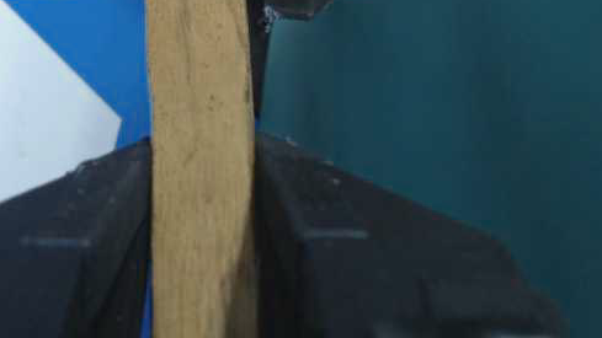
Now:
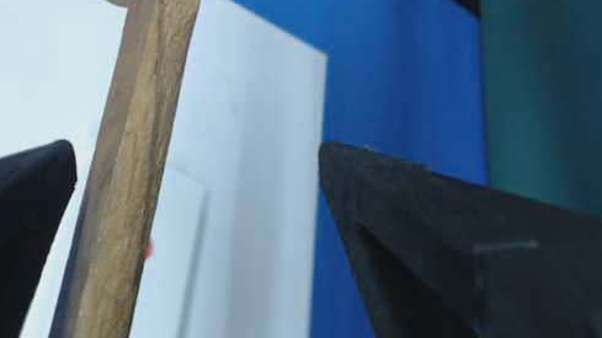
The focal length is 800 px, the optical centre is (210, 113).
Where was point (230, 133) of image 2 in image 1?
[16, 174]
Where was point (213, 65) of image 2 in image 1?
[12, 99]
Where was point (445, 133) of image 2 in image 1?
hidden
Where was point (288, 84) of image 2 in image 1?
[80, 136]
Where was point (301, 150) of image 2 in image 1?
hidden
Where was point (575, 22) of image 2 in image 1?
[347, 140]
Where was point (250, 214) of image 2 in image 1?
hidden
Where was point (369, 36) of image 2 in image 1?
hidden
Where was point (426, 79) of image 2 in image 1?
hidden
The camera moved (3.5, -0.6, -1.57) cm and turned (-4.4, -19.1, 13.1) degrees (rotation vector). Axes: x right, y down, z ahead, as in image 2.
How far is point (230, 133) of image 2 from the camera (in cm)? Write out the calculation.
Same point in image 1: (16, 174)
Lens distortion: small
With the camera's turn undone = (16, 174) rotated by (4.4, 19.1, -13.1) degrees = (296, 123)
Shift in x = 296 - 230 = 66 px
Pixels from centre = 296 - 210 = 86 px
Depth = (focal length * move right - pixels from centre * move ahead) / shift = (800 * 3.5 - 86 * (-1.57)) / 66 = (2800 - (-135.02)) / 66 = 2935.02 / 66 = 44.5 cm
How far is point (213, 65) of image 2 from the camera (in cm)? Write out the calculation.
Same point in image 1: (12, 99)
Lens distortion: small
With the camera's turn undone = (12, 99) rotated by (4.4, 19.1, -13.1) degrees = (275, 53)
Shift in x = 275 - 213 = 62 px
Pixels from centre = 275 - 210 = 65 px
Depth = (focal length * move right - pixels from centre * move ahead) / shift = (800 * 3.5 - 65 * (-1.57)) / 62 = (2800 - (-102.05)) / 62 = 2902.05 / 62 = 46.8 cm
